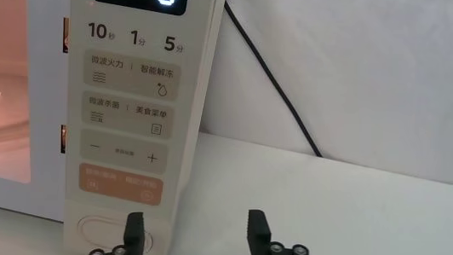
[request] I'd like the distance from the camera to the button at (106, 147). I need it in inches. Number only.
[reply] 8.9
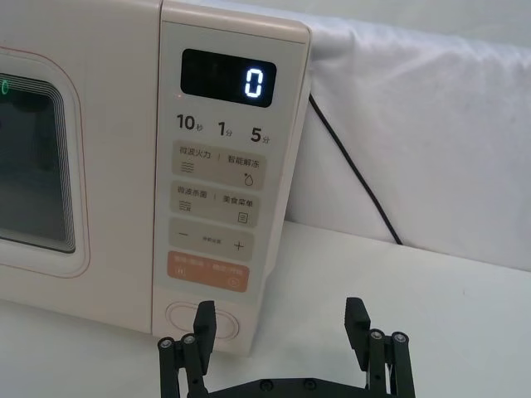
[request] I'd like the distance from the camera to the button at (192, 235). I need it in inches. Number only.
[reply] 8.9
